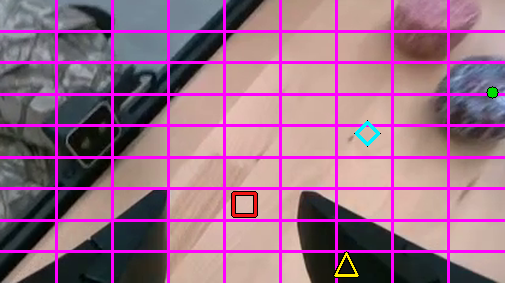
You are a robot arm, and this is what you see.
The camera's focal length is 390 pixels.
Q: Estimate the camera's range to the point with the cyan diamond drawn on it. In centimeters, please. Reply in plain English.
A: 32.7 cm or so.
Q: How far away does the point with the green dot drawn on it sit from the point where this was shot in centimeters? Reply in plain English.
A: Maybe 30.1 cm.
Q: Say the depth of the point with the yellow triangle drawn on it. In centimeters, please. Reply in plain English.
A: Approximately 8.1 cm.
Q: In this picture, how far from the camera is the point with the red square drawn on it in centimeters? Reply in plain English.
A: 29.3 cm or so.
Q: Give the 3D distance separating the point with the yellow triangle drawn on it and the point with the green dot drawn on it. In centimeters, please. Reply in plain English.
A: That's roughly 27.3 cm.
